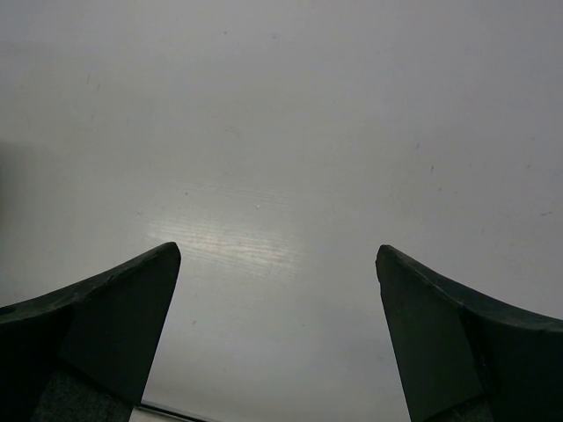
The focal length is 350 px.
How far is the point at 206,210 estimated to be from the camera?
0.485 metres

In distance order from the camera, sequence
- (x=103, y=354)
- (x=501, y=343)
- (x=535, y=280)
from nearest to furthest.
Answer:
(x=501, y=343), (x=103, y=354), (x=535, y=280)

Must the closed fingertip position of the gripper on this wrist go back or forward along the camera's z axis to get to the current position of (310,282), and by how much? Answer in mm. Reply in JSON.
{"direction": "forward", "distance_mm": 298}

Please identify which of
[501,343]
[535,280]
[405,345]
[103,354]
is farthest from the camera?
[535,280]

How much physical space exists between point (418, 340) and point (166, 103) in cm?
52.4

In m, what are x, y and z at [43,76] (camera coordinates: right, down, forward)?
(-0.412, -0.222, 0.571)

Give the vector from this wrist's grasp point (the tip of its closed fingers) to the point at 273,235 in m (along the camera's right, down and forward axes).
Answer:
(-0.016, 0.017, 0.317)

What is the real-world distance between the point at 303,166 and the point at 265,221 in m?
0.094

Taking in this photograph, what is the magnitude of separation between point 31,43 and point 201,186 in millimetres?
419

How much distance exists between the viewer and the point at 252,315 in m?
0.447

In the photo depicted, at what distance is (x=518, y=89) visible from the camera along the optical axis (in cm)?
46.6

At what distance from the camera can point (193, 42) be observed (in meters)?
0.546

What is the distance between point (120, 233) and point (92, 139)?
0.529 ft

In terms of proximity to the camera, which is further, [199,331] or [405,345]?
[199,331]

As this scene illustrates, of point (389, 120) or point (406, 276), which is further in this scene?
point (389, 120)

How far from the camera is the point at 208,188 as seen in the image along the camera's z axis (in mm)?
492

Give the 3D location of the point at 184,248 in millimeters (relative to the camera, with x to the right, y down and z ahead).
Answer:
(-145, 55, 476)

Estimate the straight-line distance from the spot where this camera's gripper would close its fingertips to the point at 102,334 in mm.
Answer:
74

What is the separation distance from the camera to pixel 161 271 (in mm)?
133

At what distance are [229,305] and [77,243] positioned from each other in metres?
0.247

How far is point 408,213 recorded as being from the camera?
1.483ft

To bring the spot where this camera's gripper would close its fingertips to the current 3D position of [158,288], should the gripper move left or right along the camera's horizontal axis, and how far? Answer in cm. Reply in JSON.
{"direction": "left", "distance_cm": 4.3}

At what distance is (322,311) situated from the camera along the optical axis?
0.437m

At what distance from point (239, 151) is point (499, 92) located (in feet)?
1.209

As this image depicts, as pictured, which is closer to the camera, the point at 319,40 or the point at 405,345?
the point at 405,345

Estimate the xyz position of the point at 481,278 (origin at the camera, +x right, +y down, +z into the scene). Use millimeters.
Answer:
(238, 87, 424)

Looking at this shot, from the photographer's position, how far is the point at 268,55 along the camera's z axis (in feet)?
1.716
